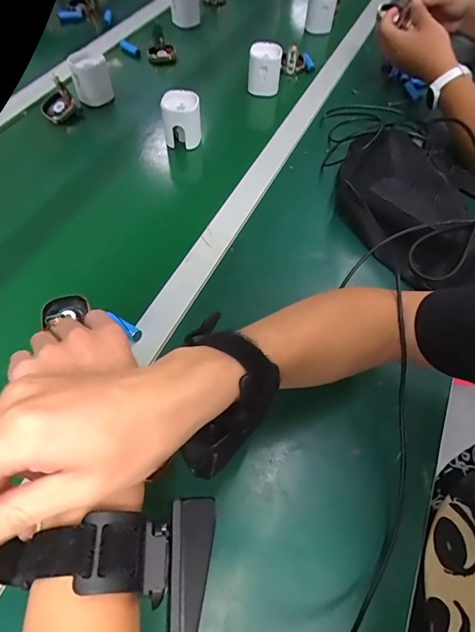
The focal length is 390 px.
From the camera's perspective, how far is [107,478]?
0.18 meters

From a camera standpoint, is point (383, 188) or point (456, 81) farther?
point (456, 81)

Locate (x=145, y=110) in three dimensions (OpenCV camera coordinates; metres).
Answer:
(-0.208, -0.467, 0.883)

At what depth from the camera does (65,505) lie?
0.17 m

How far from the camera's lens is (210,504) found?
0.767 ft

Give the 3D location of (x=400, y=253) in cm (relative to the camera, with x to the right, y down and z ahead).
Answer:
(20.2, -7.7, 48.0)

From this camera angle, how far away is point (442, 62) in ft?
2.34

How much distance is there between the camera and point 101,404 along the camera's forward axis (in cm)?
17.9

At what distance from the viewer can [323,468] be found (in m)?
0.36

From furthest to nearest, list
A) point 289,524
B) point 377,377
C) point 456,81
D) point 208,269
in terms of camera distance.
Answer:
point 456,81 > point 208,269 > point 377,377 > point 289,524

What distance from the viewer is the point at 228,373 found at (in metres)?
0.23

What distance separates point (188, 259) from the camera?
1.648 feet

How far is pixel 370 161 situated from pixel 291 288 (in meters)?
0.21

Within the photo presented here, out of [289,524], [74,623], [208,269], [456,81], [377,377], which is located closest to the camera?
[74,623]

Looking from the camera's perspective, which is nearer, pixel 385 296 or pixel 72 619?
pixel 72 619

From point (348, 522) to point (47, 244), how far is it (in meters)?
0.77

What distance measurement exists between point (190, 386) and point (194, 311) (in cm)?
25.7

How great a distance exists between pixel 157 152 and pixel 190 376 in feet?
2.42

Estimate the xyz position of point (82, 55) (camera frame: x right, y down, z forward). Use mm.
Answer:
(-263, -444, 661)

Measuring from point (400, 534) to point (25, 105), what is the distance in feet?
2.71

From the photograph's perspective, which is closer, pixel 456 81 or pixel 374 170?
pixel 374 170

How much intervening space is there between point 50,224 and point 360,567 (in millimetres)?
797

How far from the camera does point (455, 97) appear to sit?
0.62m
